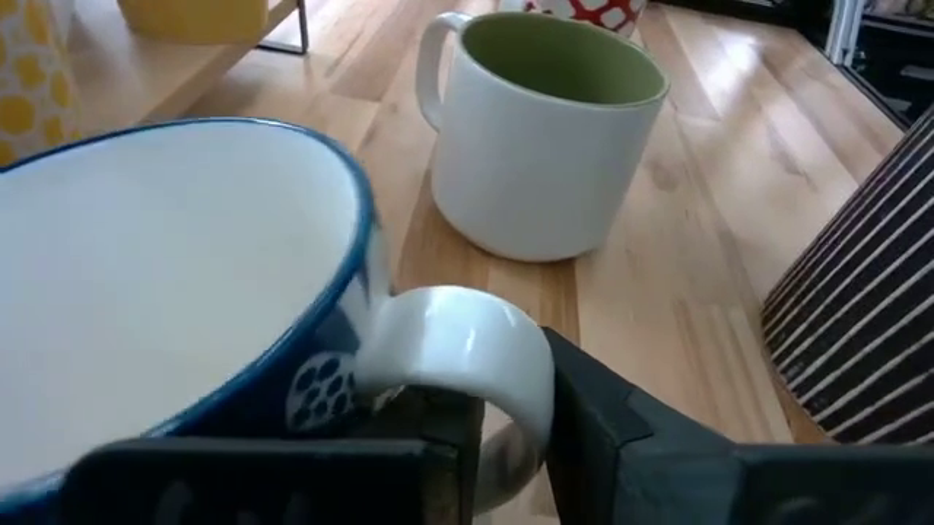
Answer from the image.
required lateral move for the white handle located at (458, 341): Left
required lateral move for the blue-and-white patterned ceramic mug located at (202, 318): Left
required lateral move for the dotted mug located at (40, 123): Left
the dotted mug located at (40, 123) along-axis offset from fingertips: 0.060 m
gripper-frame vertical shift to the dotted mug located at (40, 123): Up: 0.048 m
